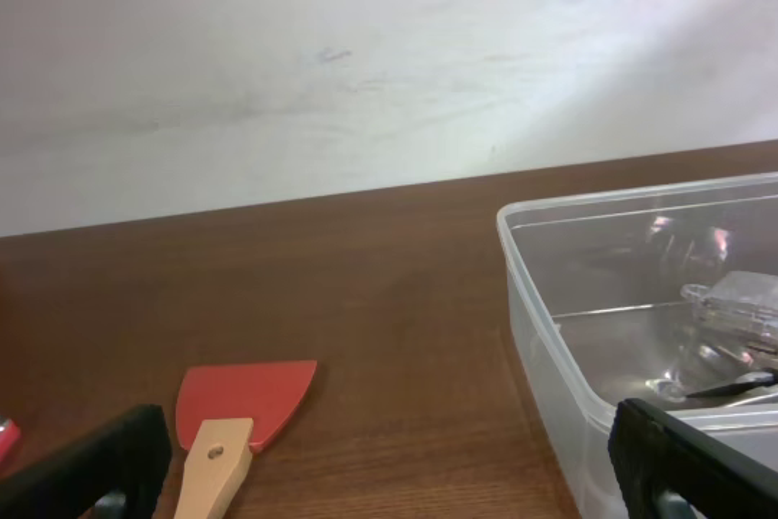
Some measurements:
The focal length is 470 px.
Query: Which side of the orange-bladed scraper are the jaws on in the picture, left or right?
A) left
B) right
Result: B
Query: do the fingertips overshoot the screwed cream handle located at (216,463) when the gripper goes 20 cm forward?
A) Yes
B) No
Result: A
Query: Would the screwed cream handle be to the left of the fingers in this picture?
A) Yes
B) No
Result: A
